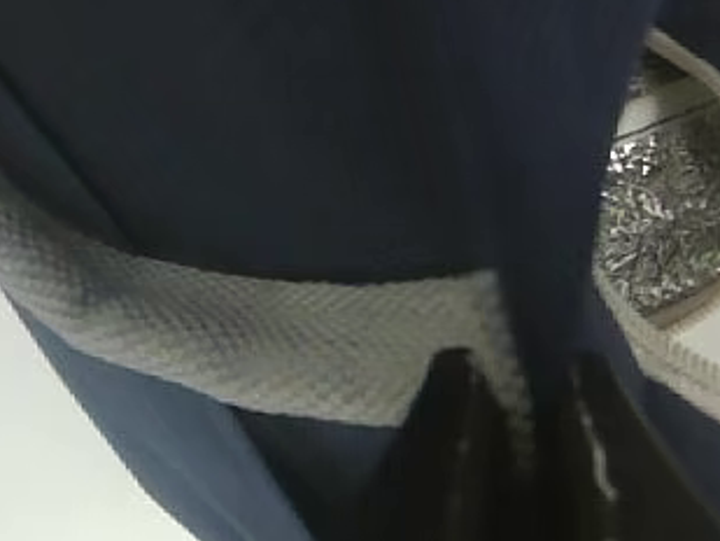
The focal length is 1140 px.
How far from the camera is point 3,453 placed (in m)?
0.31

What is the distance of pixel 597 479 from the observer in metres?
0.09

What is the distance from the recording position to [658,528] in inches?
3.32

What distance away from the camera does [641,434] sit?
98mm

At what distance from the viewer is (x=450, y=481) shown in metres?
0.09

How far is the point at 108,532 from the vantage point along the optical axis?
32.0 cm

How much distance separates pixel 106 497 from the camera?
0.32 metres

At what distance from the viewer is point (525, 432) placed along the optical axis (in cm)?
10.8

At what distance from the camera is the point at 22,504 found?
1.029ft

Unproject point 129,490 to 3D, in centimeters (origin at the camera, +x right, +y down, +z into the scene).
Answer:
(-5.9, 5.6, 31.8)
